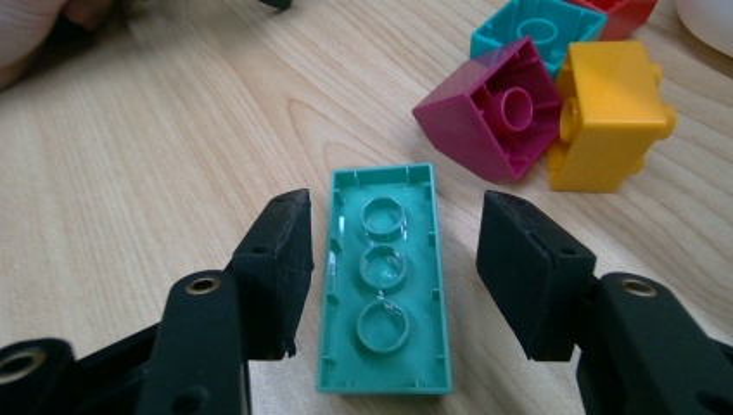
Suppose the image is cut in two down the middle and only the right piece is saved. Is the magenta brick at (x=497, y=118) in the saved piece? yes
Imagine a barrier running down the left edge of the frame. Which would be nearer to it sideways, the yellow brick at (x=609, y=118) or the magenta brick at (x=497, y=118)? the magenta brick
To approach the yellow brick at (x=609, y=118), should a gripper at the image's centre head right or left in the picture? right
